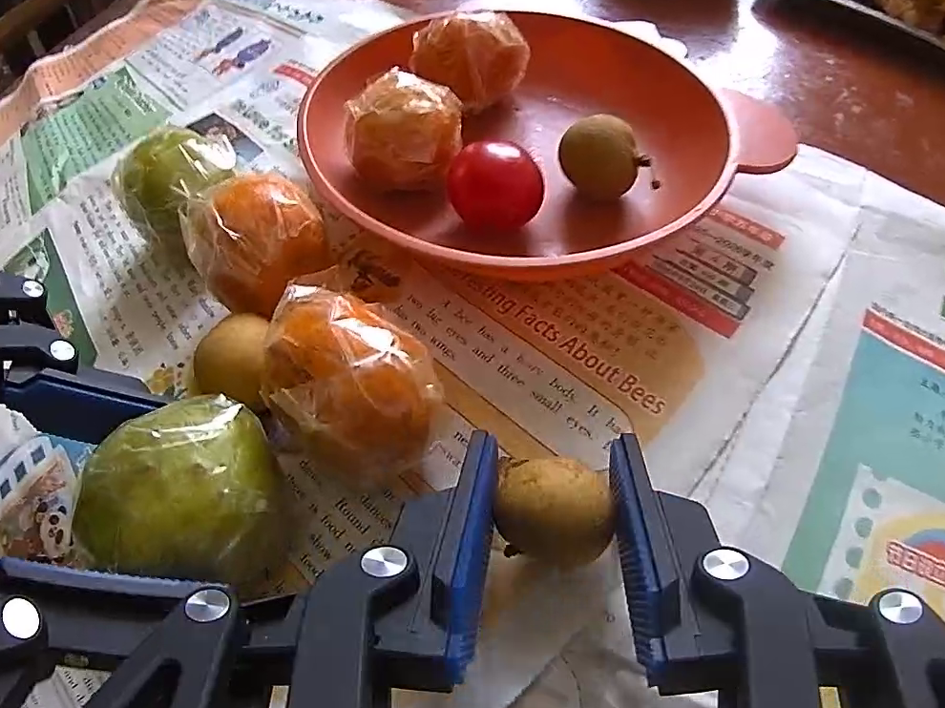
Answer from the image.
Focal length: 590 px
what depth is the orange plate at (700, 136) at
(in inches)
7.2 inches
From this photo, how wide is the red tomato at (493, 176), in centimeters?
2.8 centimeters
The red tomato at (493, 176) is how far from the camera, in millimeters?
162 millimeters
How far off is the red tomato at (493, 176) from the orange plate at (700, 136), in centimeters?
7.2 centimeters
